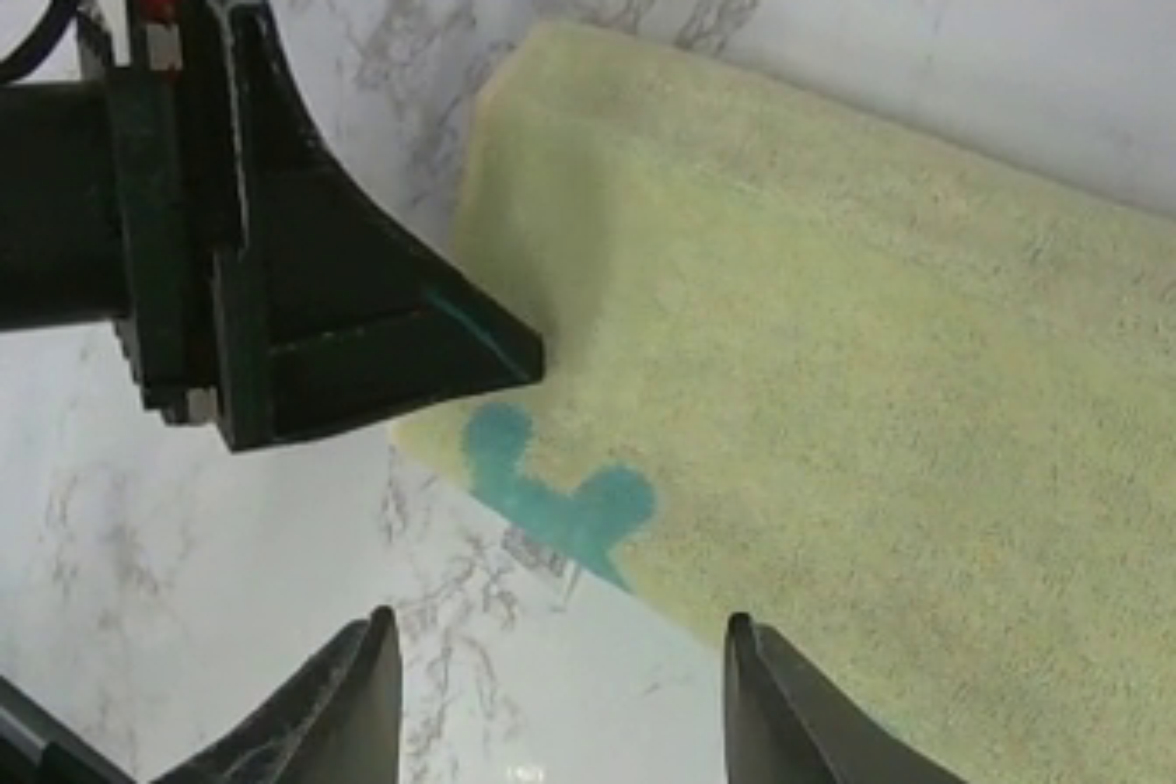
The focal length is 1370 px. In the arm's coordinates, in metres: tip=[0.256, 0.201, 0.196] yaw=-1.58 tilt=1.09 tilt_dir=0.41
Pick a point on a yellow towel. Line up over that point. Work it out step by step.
Yellow towel: pixel (1121, 509)
Going straight down, the gripper lands at: (1061, 607)
Error right in the picture: about 0.014 m
Error up in the picture: about 0.020 m
Picture right, in the arm's axes = (cos(yaw), sin(yaw)) = (cos(-1.58), sin(-1.58)) = (-0.009, -1.000)
Picture up, in the arm's axes = (-sin(yaw), cos(yaw)) = (1.000, -0.009)
Move = error right * picture right + error up * picture up = 0.014 * (-0.009, -1.000) + 0.020 * (1.000, -0.009) = (0.020, -0.014) m
Goal = tip + move = (0.256, 0.201) + (0.020, -0.014) = (0.276, 0.187) m
Distance to move = sqrt(0.020^2 + (-0.014)^2) = 0.024 m
Already lined up (within 0.02 m)? 0.024 >= 0.02, so no
